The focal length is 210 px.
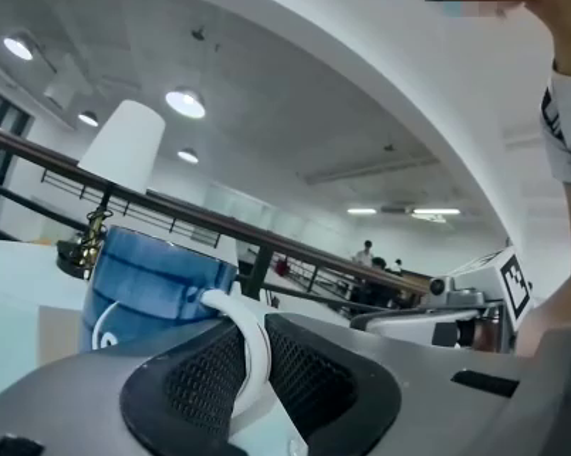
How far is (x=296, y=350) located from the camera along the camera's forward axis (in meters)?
0.09

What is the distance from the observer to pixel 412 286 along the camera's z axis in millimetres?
1458

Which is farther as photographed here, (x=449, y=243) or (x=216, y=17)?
(x=449, y=243)

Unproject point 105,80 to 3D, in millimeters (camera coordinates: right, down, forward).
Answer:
(-3528, -2983, 2825)

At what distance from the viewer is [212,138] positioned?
4.49 metres

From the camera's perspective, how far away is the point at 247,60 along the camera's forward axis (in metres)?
2.36

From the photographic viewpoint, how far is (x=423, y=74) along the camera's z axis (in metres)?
1.33

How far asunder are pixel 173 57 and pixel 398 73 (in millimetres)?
3097

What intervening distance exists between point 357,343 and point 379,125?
12.062 ft

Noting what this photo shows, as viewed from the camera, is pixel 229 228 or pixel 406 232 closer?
pixel 229 228

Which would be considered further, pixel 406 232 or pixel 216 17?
pixel 406 232

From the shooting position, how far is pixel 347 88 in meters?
2.54

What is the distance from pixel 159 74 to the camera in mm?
2751

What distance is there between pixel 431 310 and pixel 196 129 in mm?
5140

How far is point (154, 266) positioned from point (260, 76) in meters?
3.35

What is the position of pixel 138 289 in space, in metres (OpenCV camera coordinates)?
(-0.063, 0.028, 0.079)

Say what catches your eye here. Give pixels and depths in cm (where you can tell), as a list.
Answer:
- tray (57, 330)
- cup (152, 289): 8.0 cm

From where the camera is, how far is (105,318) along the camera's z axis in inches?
2.98
